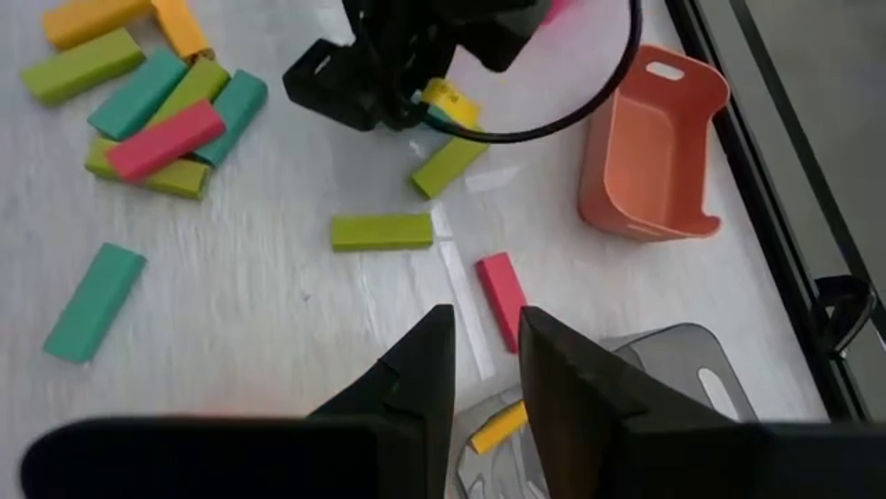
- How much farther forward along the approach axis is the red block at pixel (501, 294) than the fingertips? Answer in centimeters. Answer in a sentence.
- The gripper's remaining advance to be level with the red block at pixel (501, 294) is 21.9 centimetres.
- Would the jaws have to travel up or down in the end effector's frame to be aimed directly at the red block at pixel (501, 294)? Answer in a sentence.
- In gripper coordinates, the vertical direction toward the red block at pixel (501, 294) is down.
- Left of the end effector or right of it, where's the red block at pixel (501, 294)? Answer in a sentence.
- In this image, the red block at pixel (501, 294) sits on the gripper's right.
